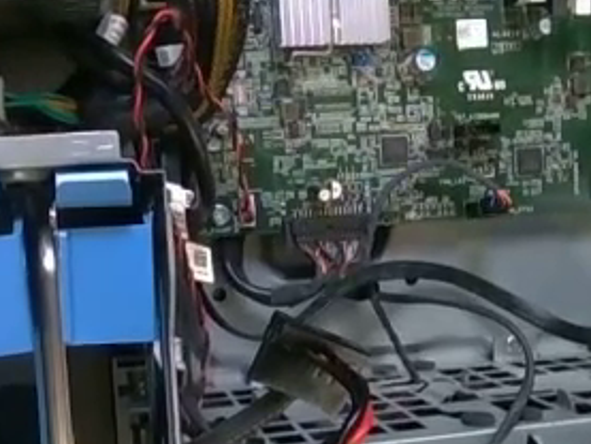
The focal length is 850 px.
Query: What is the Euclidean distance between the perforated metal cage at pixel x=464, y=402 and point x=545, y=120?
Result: Somewhere around 128 millimetres.
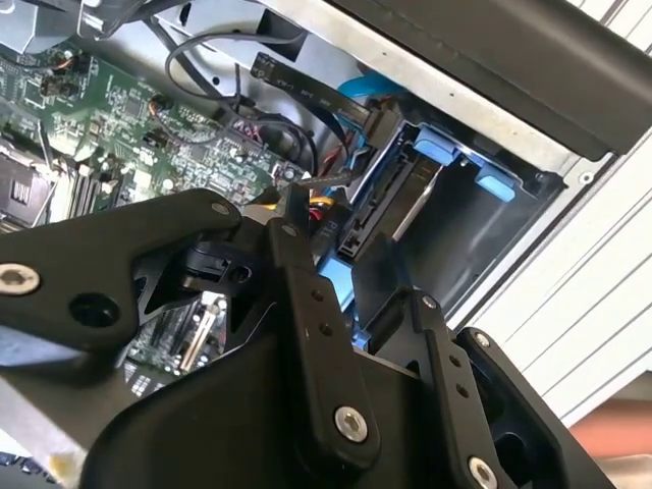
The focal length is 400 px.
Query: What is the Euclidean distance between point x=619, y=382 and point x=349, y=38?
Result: Somewhere around 460 millimetres.
